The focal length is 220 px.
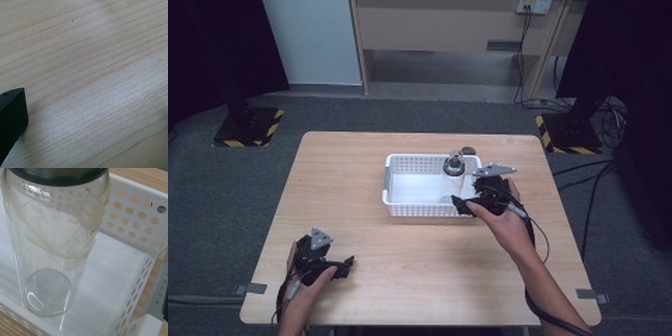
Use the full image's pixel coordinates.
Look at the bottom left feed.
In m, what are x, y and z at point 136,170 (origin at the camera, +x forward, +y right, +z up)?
(0.370, 0.082, 0.131)

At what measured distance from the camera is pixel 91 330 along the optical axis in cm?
20.8

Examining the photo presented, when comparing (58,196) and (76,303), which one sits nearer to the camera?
(58,196)

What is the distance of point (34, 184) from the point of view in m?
0.089

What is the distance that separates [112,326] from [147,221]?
0.116 metres

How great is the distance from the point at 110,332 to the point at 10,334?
9.5 centimetres

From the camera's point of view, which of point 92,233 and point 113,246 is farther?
point 113,246

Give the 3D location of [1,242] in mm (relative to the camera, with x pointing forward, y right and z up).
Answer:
(251, -101, 12)

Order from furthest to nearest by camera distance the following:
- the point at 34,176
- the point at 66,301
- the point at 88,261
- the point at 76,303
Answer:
1. the point at 88,261
2. the point at 76,303
3. the point at 66,301
4. the point at 34,176

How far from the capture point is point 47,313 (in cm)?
19.8

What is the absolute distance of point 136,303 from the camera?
19.7 centimetres

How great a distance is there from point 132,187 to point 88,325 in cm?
14.3

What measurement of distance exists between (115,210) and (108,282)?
0.080 m

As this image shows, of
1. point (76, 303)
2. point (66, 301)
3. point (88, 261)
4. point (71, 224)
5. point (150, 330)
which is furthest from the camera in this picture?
point (88, 261)

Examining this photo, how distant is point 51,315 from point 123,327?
0.066 meters

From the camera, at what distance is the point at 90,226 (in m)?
0.116

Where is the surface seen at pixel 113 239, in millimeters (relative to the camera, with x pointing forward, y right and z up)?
(275, 34, 15)

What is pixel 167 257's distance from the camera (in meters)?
0.182

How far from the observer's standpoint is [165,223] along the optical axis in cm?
23.7

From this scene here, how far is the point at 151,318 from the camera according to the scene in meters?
0.146

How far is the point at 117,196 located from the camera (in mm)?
239

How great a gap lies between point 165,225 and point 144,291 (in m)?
0.071

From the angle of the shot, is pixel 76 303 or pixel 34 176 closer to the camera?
pixel 34 176
